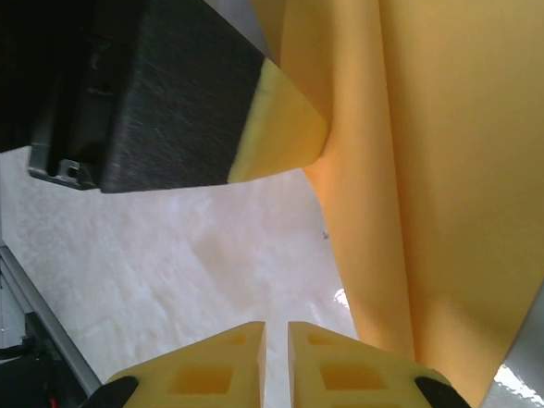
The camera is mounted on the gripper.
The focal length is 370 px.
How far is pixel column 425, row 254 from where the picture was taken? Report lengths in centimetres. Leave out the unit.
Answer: 10.7
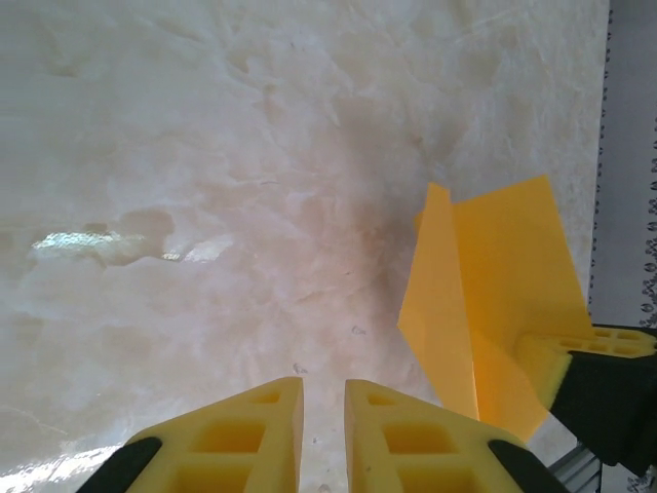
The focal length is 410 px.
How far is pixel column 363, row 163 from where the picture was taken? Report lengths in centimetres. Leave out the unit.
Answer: 28.4
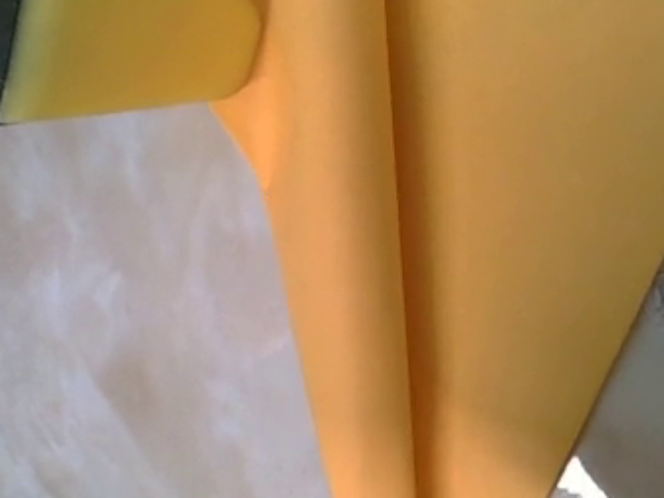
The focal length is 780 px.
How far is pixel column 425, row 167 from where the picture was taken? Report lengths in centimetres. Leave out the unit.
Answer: 10.8
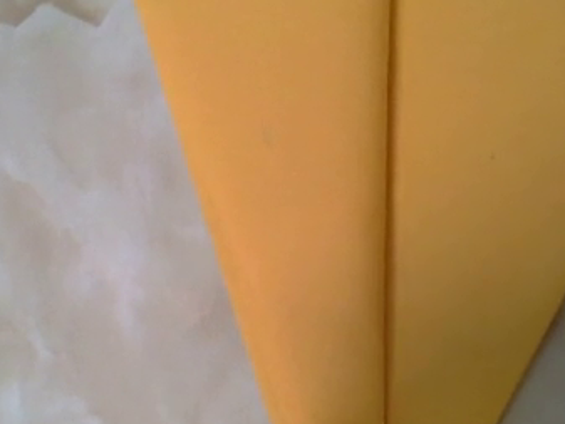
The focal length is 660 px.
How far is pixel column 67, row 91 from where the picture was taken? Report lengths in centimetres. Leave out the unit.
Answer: 11.8
